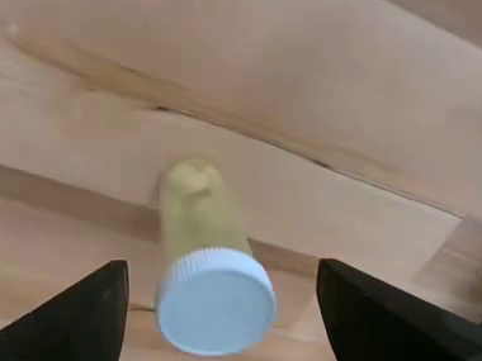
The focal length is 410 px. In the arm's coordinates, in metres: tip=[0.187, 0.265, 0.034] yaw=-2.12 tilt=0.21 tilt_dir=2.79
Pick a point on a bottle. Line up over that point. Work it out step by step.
Bottle: at (201, 231)
Spot straight below the gripper: (229, 274)
Error right in the image: about -0.009 m
Error up in the image: about 0.016 m
Image right, in the arm's axes = (cos(yaw), sin(yaw)) = (cos(-2.12), sin(-2.12)) = (-0.522, -0.853)
Image up, in the arm's axes = (-sin(yaw), cos(yaw)) = (0.853, -0.522)
Move = error right * image right + error up * image up = -0.009 * (-0.522, -0.853) + 0.016 * (0.853, -0.522) = (0.018, -0.001) m
Target = tip + move = (0.187, 0.265) + (0.018, -0.001) = (0.205, 0.264) m
Length of the move = sqrt(0.018^2 + (-0.001)^2) = 0.018 m
Lined up to begin with (within 0.02 m)? 0.018 < 0.02, so yes
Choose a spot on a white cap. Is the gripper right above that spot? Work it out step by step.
White cap: at (217, 303)
Spot straight below the gripper: (229, 274)
Error right in the image: about -0.006 m
Error up in the image: about 0.009 m (measured in the arm's xy plane; from this camera angle, the point appears below the landing spot)
Image right, in the arm's axes = (cos(yaw), sin(yaw)) = (cos(-2.12), sin(-2.12)) = (-0.522, -0.853)
Image up, in the arm's axes = (-sin(yaw), cos(yaw)) = (0.853, -0.522)
Move = error right * image right + error up * image up = -0.006 * (-0.522, -0.853) + 0.009 * (0.853, -0.522) = (0.011, 0.000) m
Target = tip + move = (0.187, 0.265) + (0.011, 0.000) = (0.198, 0.265) m
Length of the move = sqrt(0.011^2 + 0.000^2) = 0.011 m
Lined up (within 0.02 m)? 0.011 < 0.02, so yes
